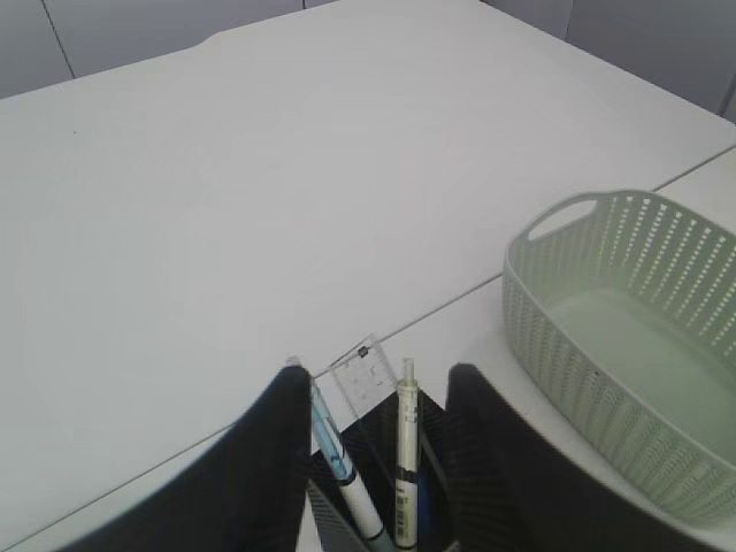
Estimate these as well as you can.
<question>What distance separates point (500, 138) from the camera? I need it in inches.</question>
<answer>The z-distance from the camera to point (500, 138) is 25.3 inches.</answer>
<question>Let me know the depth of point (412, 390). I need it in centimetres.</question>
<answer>Point (412, 390) has a depth from the camera of 28.0 centimetres.</answer>
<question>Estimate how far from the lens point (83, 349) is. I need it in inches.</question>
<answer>From where the picture was taken, point (83, 349) is about 17.6 inches away.</answer>
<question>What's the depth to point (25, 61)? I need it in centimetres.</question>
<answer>The distance between the lens and point (25, 61) is 81.6 centimetres.</answer>
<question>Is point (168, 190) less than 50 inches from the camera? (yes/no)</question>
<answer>yes</answer>
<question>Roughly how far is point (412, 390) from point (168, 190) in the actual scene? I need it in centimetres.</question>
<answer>Measured in 3D, the distance from point (412, 390) to point (168, 190) is 40.5 centimetres.</answer>
